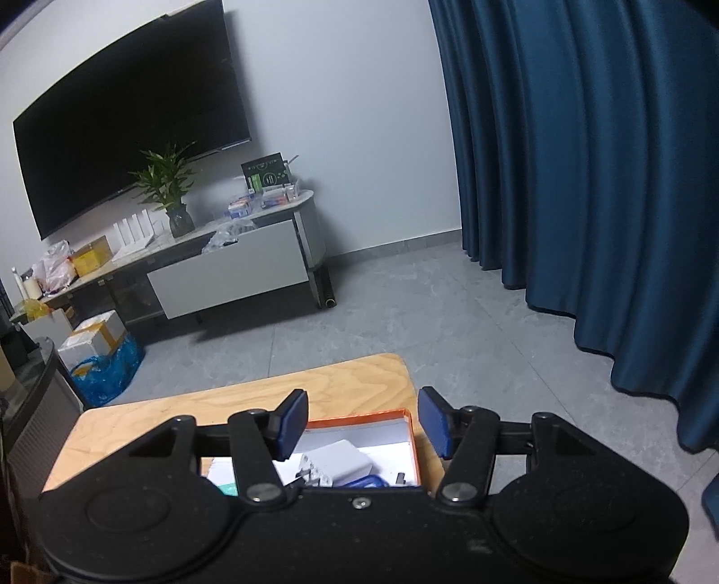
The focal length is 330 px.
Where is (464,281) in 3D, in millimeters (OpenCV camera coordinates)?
(422, -140, 1327)

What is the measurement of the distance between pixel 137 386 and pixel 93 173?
1031 millimetres

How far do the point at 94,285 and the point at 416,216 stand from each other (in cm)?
155.1

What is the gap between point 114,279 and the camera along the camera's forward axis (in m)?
1.16

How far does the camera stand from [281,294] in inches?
60.04

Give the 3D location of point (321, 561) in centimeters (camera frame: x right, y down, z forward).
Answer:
(-0.6, 3.7, 4.0)

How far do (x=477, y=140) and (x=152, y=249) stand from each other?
1.36m

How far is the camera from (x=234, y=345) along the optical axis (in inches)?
48.90

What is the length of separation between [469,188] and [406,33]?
2.586 feet

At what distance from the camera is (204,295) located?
112.8 centimetres

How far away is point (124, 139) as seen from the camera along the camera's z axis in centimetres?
106.8

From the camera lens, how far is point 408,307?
1.24m

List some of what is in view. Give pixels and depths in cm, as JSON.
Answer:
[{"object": "wall TV", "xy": [130, 148], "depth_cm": 109.8}, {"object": "blue bag", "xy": [103, 364], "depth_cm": 101.5}, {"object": "plant", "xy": [166, 189], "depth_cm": 111.4}, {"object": "low TV cabinet", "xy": [224, 265], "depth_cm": 108.6}]

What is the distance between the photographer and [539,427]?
80mm

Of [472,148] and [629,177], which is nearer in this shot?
[629,177]

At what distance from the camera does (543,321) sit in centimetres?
100.7

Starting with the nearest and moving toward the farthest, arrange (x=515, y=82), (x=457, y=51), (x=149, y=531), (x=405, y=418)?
(x=149, y=531)
(x=405, y=418)
(x=515, y=82)
(x=457, y=51)

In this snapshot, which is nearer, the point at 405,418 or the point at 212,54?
the point at 405,418
